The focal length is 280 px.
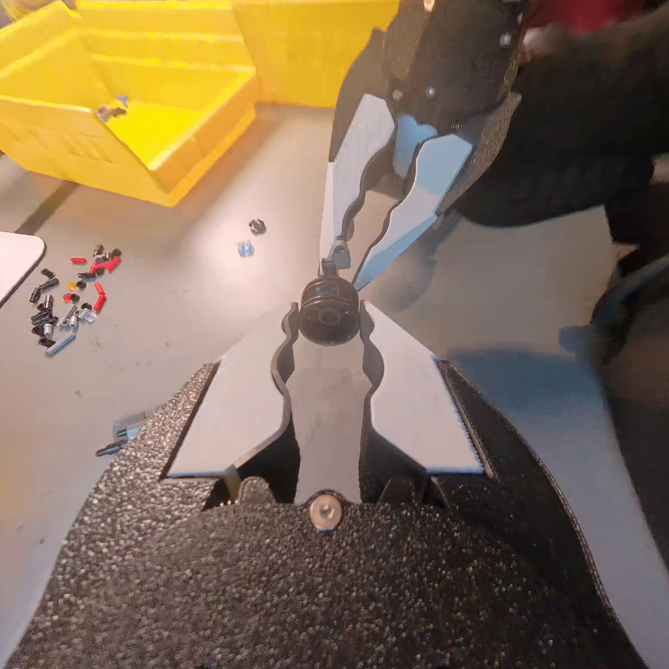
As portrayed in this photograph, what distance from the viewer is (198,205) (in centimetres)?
31.6

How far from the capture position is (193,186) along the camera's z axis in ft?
1.092

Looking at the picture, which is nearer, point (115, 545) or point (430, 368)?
point (115, 545)

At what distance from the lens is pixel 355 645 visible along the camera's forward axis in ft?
0.125

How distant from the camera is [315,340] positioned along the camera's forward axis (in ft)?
0.476

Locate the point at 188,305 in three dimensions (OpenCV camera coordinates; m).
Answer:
(-0.132, -0.027, 0.254)

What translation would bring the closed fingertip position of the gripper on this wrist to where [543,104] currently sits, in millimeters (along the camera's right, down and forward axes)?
(175, -177, 82)

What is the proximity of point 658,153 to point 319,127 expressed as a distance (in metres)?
0.352

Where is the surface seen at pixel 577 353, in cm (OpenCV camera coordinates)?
(17.2, 1.3, 19.9)

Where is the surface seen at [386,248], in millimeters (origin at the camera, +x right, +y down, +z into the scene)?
(30, -49, 161)

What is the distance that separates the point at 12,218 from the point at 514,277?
55.6 centimetres

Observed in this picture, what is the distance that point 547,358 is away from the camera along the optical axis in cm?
19.9

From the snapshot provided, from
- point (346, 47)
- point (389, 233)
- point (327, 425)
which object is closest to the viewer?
point (389, 233)

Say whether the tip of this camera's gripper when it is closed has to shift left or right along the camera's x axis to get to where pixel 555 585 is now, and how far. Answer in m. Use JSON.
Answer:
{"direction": "right", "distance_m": 0.037}

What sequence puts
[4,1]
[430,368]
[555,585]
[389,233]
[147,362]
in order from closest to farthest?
[555,585] → [430,368] → [389,233] → [147,362] → [4,1]

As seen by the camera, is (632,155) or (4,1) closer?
(632,155)

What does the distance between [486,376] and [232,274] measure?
0.232 m

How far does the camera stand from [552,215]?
25.1 centimetres

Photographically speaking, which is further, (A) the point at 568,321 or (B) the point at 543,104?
(B) the point at 543,104

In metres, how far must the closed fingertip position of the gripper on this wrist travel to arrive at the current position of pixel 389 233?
0.053

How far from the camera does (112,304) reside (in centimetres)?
26.3

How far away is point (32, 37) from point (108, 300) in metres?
0.393

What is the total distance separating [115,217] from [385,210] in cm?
30.4

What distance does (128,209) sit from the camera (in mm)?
325

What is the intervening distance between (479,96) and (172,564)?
217 millimetres

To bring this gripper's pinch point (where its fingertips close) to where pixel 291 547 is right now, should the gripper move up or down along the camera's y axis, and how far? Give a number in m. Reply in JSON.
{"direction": "down", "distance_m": 0.050}

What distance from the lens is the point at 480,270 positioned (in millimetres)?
238
